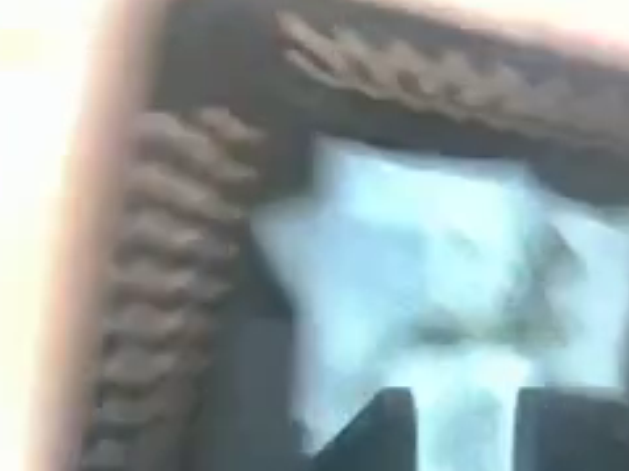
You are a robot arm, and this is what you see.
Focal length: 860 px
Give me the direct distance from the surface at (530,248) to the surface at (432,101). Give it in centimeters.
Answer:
3.7 centimeters
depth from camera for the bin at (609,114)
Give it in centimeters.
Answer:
12.2 centimeters
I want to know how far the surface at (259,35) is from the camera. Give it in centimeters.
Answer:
11.6 centimeters
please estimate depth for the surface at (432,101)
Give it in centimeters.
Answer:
14.0 centimeters
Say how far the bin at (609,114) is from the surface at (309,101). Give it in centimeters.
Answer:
5.3 centimeters
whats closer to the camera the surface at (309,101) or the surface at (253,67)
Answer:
The surface at (253,67)
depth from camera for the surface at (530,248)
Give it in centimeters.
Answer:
15.8 centimeters
